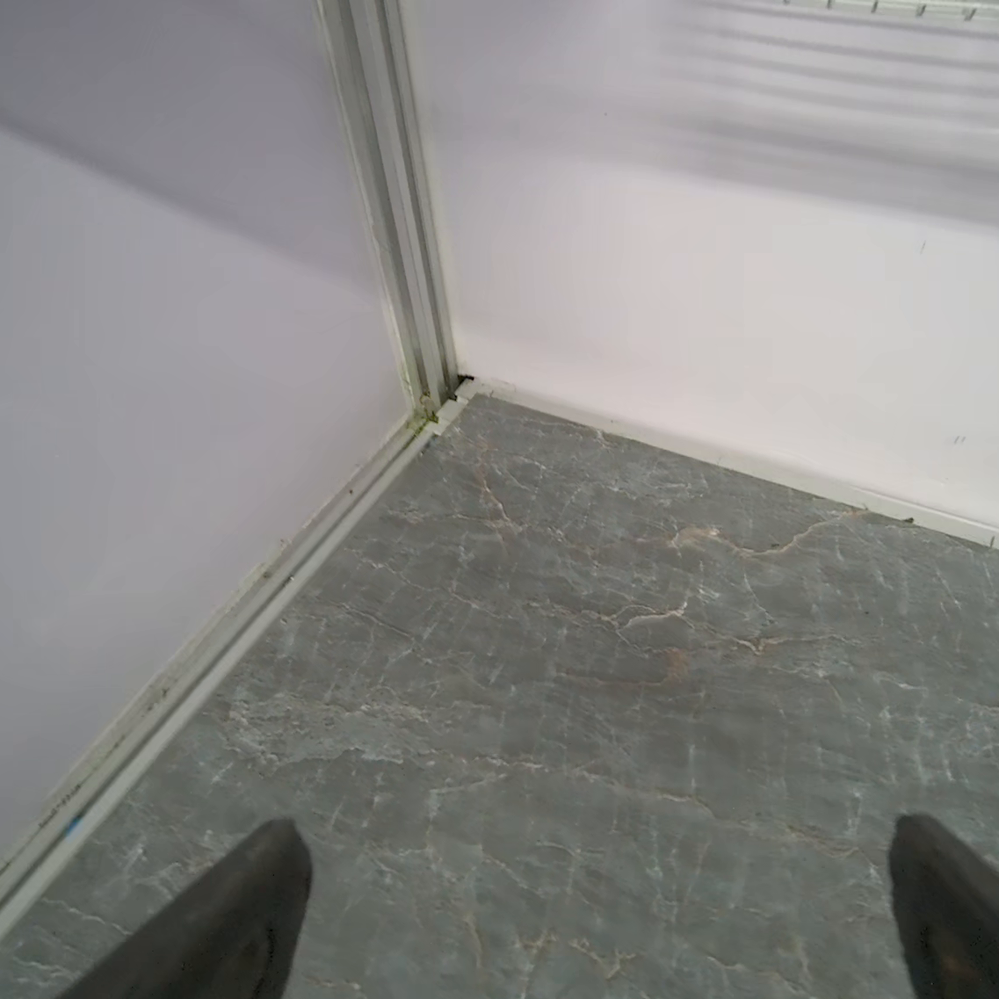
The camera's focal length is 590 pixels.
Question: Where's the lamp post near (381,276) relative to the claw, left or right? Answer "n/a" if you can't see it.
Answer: n/a

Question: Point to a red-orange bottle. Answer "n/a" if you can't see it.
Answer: n/a

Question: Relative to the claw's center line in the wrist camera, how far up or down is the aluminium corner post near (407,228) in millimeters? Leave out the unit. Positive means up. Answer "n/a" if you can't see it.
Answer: 71

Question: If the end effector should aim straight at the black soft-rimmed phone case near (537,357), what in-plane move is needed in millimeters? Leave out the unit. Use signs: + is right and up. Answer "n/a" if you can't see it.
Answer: n/a

